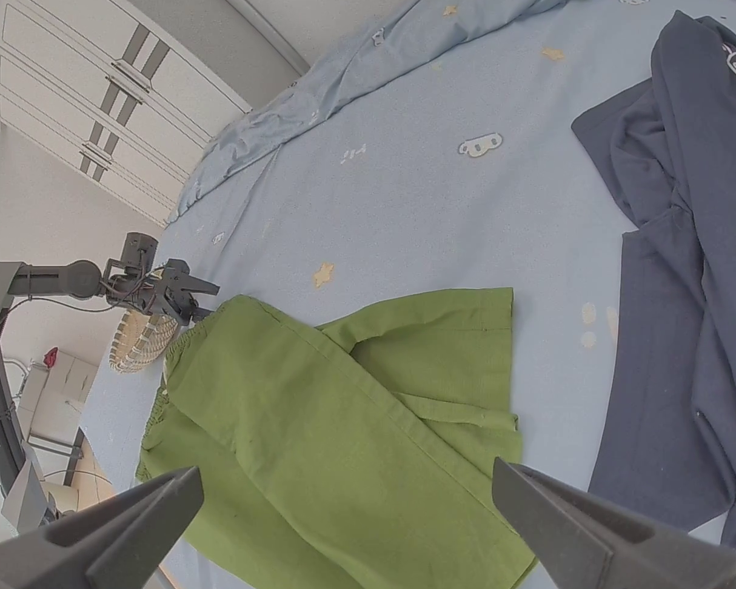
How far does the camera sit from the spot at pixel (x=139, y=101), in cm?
Approximately 120.7 cm.
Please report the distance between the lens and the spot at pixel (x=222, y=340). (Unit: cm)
35.1 cm.
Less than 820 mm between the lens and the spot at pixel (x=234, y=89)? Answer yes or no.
No.
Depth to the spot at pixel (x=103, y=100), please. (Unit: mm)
1189 mm from the camera.
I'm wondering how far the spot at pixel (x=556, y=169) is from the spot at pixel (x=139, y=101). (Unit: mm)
Looks like 1841 mm.
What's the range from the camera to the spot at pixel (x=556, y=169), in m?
Roughly 0.262 m.
